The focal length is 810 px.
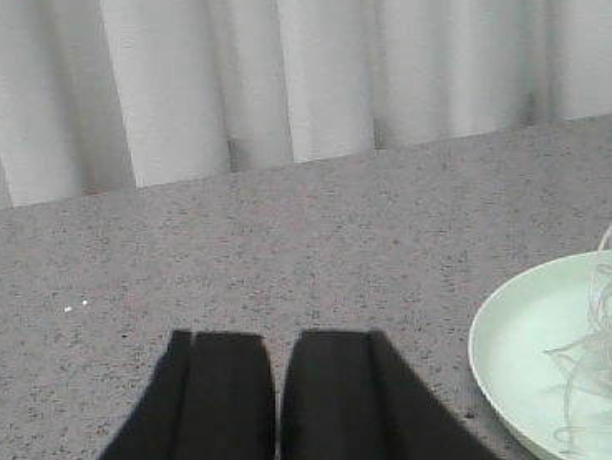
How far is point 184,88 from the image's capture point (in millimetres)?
663

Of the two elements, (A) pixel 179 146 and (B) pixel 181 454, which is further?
(A) pixel 179 146

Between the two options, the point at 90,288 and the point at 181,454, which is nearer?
the point at 181,454

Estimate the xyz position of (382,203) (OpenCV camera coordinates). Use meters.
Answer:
(0.057, -0.020, 0.604)

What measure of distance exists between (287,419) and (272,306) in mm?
400

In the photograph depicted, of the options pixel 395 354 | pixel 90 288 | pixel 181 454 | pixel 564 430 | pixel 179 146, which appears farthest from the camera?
pixel 179 146

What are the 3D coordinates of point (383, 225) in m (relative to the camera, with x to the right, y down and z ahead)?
(0.055, -0.004, 0.575)

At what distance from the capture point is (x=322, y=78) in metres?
0.661

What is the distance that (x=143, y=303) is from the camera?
0.522 m

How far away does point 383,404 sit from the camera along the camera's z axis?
9.6cm

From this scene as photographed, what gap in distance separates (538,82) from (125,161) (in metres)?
0.373

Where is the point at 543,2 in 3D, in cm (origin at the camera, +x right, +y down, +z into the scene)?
(20.2, -19.4, 69.6)

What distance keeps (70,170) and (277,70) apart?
0.649 ft

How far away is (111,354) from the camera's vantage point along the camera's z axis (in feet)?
1.562

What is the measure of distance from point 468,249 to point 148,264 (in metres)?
0.218

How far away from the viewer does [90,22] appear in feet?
2.180

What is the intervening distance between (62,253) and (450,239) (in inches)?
11.13

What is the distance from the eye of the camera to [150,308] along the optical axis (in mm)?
517

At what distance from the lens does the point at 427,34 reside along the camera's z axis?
678mm

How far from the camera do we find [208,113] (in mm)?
682

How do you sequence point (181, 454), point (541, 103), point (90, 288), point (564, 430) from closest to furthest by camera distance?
point (181, 454) → point (564, 430) → point (90, 288) → point (541, 103)

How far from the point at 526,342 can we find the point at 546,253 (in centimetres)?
9.9

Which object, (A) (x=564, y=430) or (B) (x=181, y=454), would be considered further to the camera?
(A) (x=564, y=430)
